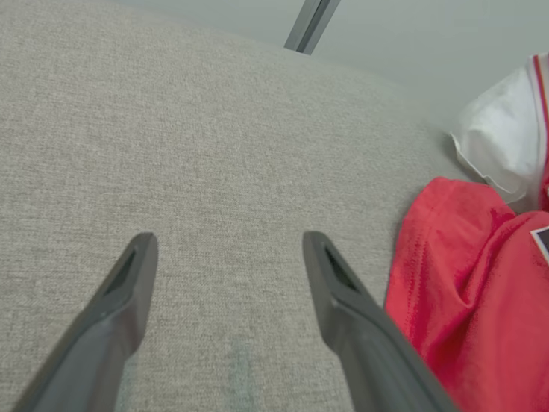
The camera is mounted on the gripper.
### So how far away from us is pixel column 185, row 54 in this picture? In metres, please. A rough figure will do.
roughly 0.29 metres

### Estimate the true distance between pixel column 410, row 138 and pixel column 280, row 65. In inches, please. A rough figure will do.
roughly 5 inches

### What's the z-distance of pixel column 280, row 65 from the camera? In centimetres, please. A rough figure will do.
roughly 35 centimetres

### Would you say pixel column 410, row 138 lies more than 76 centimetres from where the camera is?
nope

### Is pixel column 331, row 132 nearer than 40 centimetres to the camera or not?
yep

